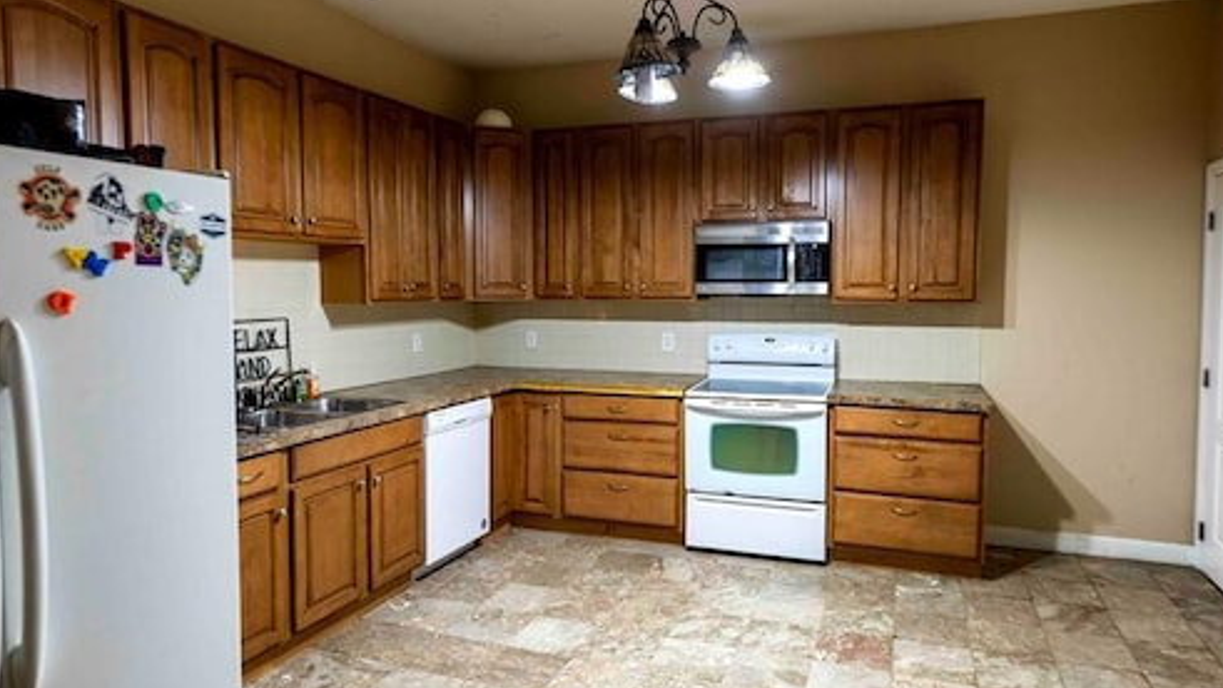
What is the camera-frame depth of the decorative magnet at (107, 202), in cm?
158.1
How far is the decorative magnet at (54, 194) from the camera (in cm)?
147.4
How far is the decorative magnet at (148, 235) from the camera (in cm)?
165.7
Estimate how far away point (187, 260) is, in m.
1.734
